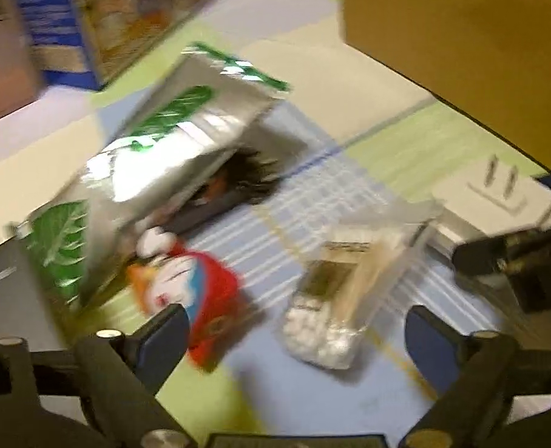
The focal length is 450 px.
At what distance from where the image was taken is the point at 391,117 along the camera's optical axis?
33.0cm

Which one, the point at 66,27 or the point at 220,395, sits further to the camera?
the point at 66,27

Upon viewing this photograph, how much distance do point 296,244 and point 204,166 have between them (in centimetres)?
6.9

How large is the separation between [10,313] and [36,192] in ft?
0.579

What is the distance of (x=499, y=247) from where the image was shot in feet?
0.630

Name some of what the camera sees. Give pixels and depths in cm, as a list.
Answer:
- cotton-swab packet (341, 303): 19.9 cm

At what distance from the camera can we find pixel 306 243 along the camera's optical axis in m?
0.261

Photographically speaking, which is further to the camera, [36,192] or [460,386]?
[36,192]

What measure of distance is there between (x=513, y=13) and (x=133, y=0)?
336 millimetres

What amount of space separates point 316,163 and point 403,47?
133mm

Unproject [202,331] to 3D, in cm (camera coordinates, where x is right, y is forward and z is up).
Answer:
(-3.3, 20.0, -4.9)

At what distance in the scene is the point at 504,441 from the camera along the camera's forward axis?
0.185 ft

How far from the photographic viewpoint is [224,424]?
0.645ft

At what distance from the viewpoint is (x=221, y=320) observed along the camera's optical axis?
0.205 meters

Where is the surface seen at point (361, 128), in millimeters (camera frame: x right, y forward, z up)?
(63, 323, 70)

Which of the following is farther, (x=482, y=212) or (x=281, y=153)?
(x=281, y=153)

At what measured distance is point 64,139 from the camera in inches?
13.75

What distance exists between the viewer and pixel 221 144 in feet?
0.822
